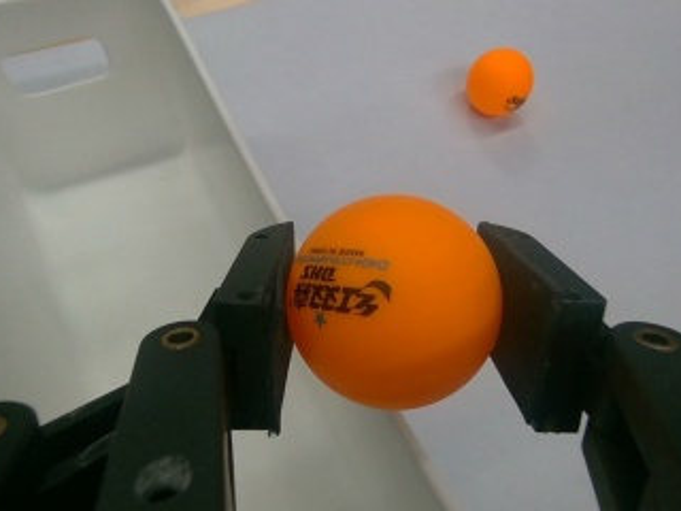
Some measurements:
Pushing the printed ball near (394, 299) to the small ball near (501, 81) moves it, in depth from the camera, farther
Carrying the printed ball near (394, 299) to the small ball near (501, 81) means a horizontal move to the right in the frame.
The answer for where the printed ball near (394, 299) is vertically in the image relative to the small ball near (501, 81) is down.
